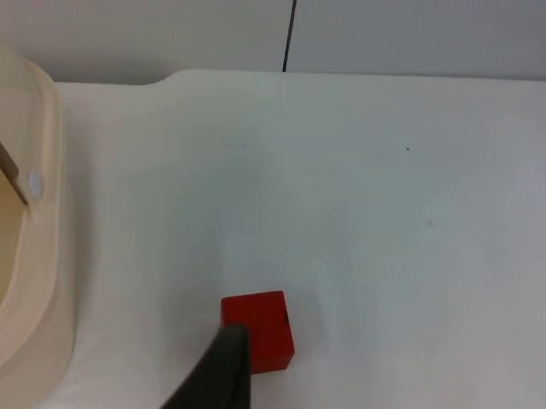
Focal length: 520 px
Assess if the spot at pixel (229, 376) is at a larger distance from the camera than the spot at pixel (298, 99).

no

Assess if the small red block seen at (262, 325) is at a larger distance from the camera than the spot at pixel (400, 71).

no

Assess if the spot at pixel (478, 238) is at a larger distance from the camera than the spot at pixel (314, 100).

no

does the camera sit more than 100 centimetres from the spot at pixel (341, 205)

no

